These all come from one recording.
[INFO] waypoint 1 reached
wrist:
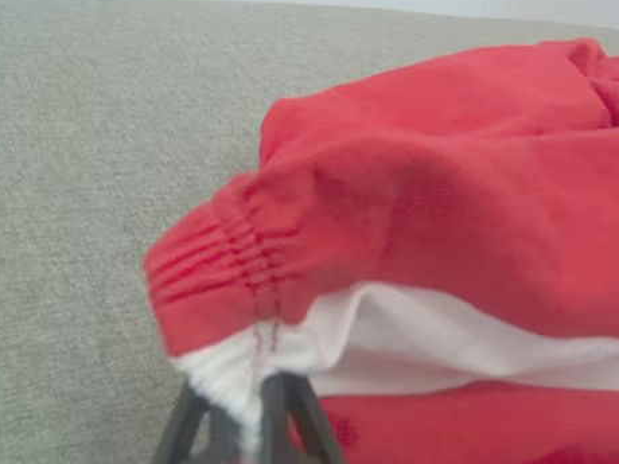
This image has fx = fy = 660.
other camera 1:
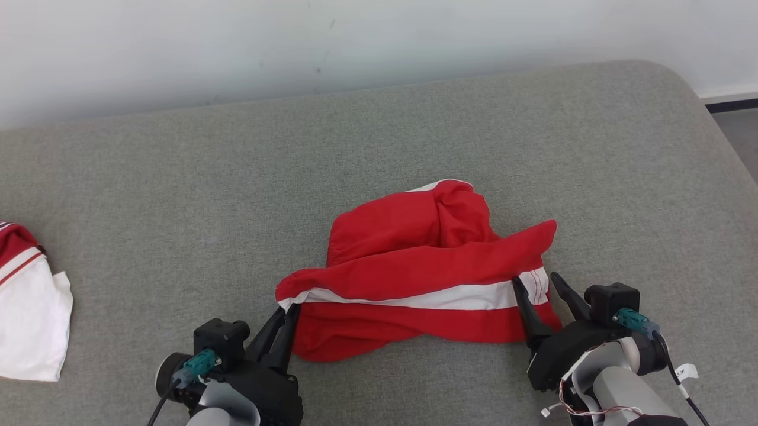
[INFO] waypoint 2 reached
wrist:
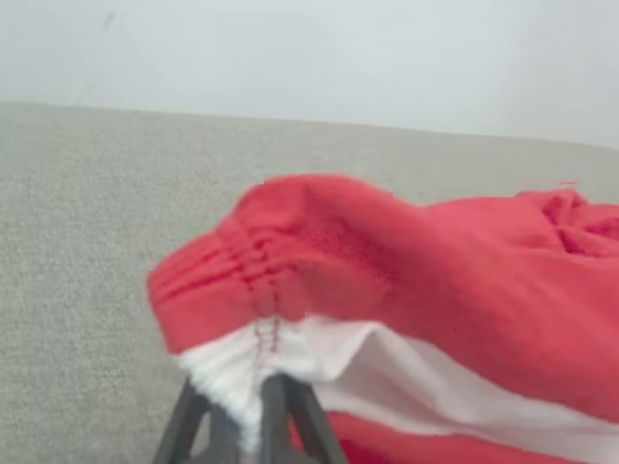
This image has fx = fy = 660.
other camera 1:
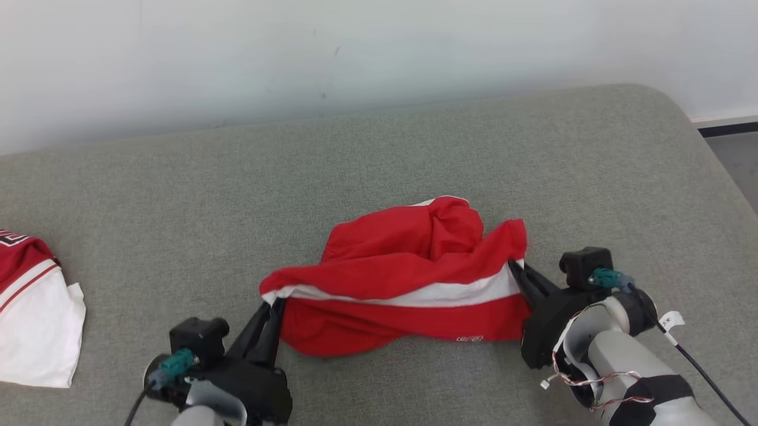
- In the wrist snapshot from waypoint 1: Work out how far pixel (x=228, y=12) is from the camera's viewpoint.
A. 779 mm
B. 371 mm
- B
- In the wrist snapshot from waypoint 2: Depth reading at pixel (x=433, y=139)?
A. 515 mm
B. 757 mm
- A
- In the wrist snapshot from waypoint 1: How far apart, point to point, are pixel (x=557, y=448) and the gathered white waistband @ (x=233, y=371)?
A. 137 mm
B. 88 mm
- B
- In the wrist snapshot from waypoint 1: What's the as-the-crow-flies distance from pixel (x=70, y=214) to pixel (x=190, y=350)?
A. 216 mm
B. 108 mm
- B
